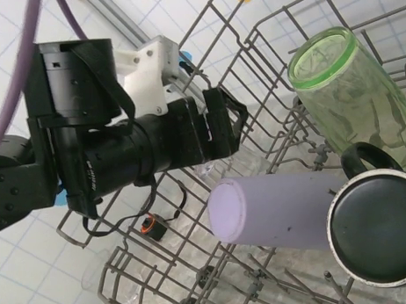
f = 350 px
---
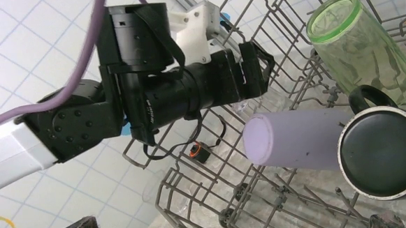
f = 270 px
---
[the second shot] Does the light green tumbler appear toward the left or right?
Right.
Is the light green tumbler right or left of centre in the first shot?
Right.
